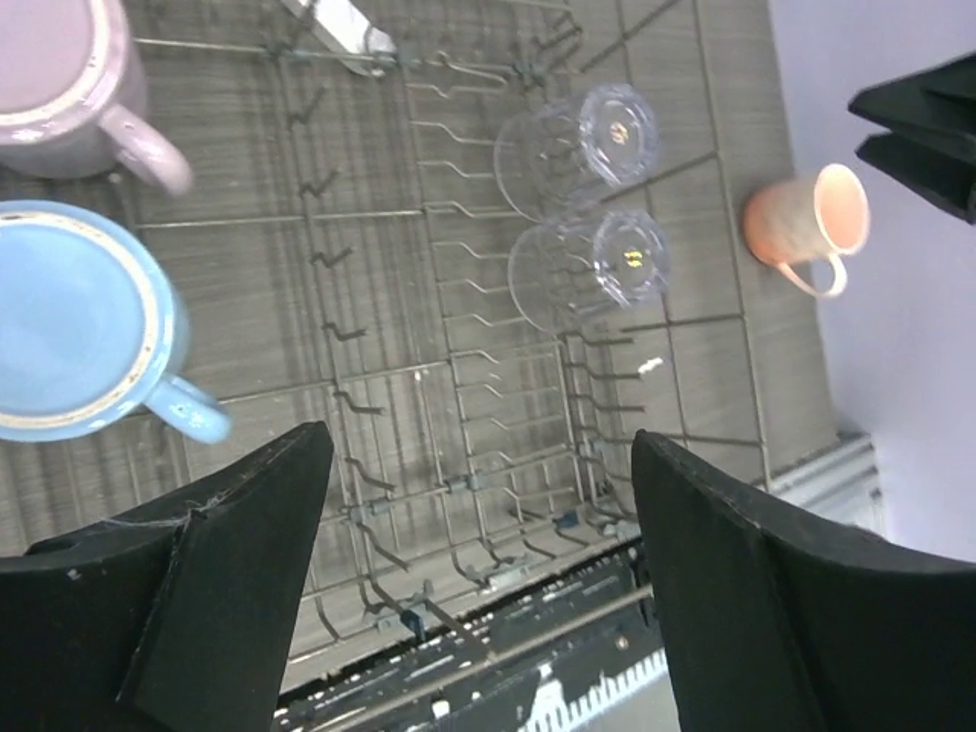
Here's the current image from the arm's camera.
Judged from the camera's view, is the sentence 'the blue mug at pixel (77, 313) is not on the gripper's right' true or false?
True
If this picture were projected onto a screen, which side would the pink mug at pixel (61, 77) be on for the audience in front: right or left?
Left
